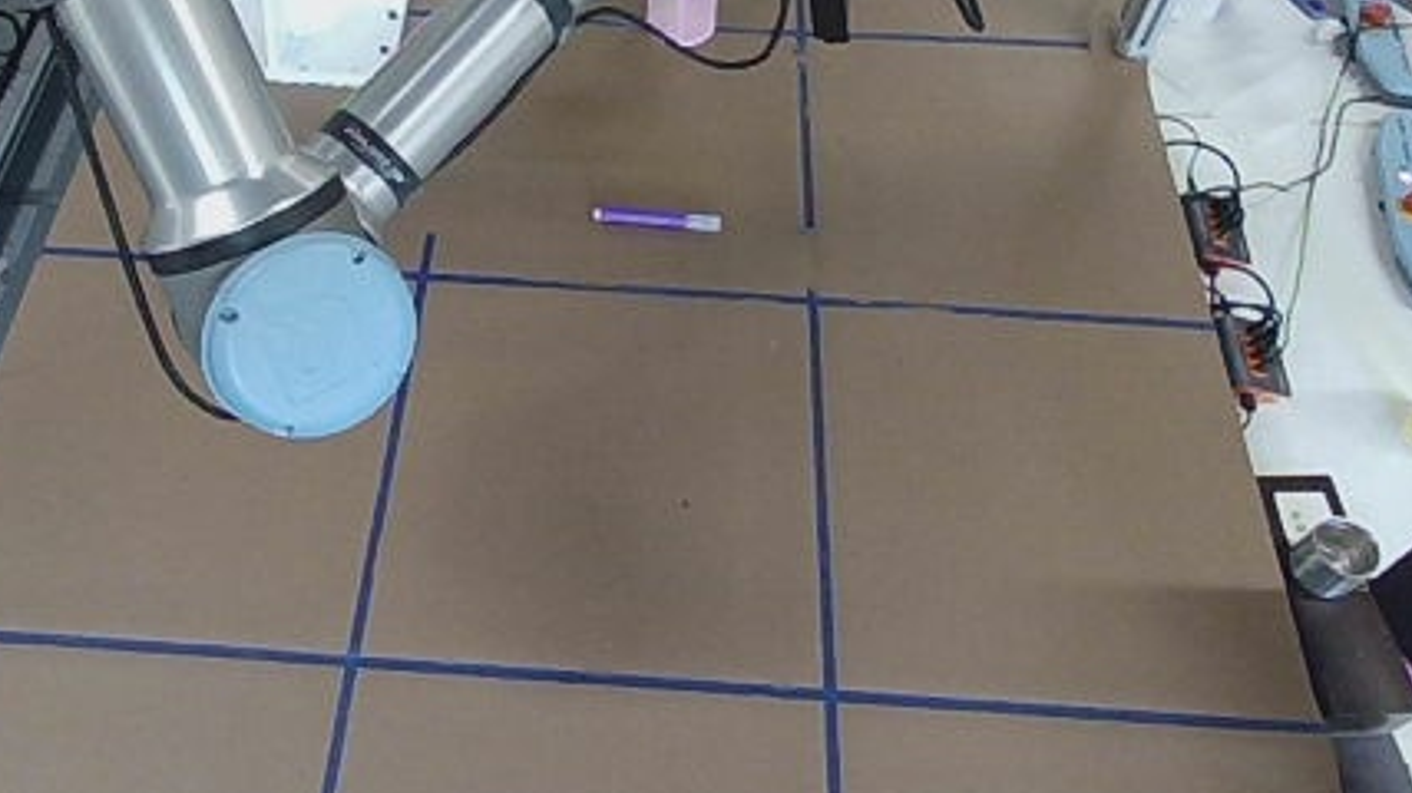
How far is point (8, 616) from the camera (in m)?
1.047
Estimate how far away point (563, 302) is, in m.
1.234
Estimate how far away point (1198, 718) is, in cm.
99.7
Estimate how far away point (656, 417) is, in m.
1.159
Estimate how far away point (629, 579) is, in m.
1.063
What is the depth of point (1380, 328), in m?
1.346
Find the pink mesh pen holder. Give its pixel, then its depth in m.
(682, 1), 1.419 m
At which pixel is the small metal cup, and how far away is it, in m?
(1334, 560), 1.089 m
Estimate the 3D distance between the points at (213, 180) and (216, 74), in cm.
5.5
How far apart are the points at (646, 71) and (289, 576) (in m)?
0.714
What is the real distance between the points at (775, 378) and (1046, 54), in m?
0.583
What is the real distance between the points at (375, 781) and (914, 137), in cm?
88.0
